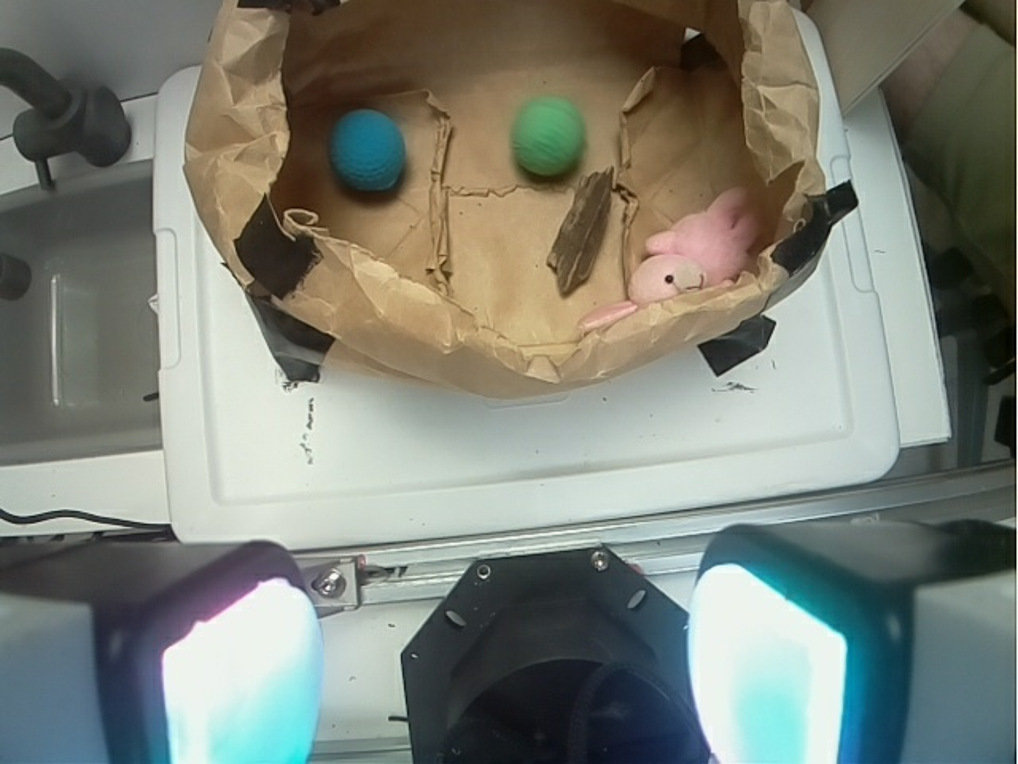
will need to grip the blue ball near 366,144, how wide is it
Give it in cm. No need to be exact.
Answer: 4 cm.
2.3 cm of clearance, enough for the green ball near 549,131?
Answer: No.
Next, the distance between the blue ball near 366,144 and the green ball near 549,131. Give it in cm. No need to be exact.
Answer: 10 cm.
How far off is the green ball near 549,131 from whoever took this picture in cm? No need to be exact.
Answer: 27 cm.
